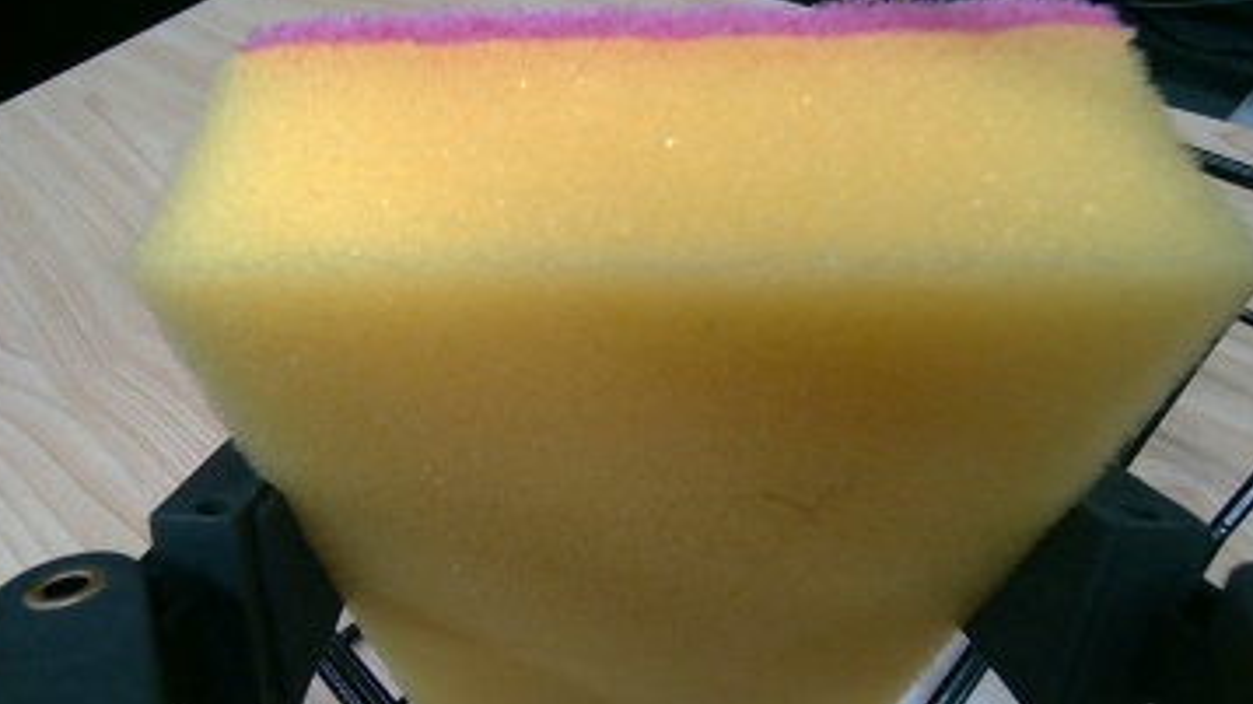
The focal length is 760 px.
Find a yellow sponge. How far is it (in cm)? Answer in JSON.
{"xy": [708, 411], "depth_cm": 4.7}
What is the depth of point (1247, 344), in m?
0.206
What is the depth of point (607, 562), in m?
0.064
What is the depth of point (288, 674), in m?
0.070
